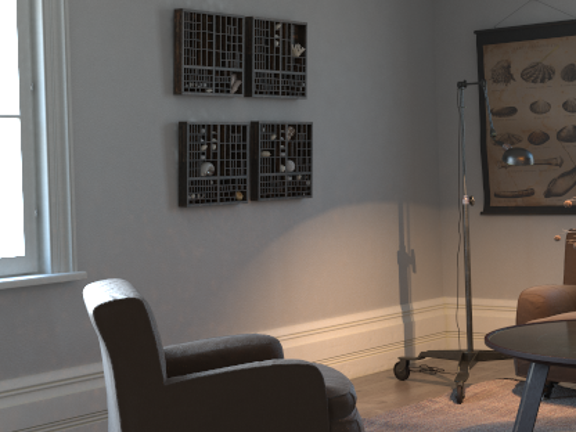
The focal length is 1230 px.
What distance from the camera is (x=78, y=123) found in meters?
5.40

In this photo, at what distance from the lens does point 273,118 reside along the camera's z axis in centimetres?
651

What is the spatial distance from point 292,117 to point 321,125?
10.6 inches

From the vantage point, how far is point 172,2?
19.3 ft

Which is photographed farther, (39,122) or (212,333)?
(212,333)

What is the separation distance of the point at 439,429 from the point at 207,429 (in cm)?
168

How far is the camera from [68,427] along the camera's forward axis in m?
5.31

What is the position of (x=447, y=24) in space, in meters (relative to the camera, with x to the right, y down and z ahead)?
(1.00, -1.21, 7.77)

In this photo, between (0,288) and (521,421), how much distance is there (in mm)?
2125

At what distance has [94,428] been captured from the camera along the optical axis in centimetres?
542

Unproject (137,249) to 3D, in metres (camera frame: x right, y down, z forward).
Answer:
(-0.70, 0.16, 5.70)

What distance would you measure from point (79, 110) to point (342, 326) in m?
2.26

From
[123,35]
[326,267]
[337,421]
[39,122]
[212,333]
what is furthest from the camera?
[326,267]

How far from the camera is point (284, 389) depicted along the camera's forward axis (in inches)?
161

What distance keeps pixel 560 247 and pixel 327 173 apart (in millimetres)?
1524

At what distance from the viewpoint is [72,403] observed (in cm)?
532

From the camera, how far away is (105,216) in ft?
18.2

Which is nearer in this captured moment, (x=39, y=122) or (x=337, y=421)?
(x=337, y=421)

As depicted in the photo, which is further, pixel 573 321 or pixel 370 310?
pixel 370 310

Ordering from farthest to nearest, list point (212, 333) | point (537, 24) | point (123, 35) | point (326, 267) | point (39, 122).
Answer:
point (537, 24), point (326, 267), point (212, 333), point (123, 35), point (39, 122)

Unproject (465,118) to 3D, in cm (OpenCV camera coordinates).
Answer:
(110, -61, 772)

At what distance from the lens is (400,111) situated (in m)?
7.51

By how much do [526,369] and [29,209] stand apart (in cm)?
255
